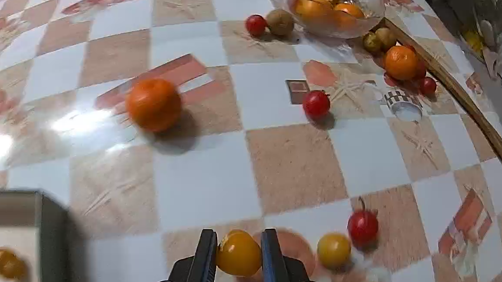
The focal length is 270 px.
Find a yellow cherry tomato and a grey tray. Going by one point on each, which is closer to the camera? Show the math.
Yellow cherry tomato: pixel (238, 254), depth ≈ 10.9 cm
Grey tray: pixel (50, 214), depth ≈ 13.5 cm
Depths: 10.9 < 13.5
Answer: yellow cherry tomato
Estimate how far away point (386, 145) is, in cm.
20.4
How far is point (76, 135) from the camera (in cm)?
17.9
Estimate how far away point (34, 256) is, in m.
0.141
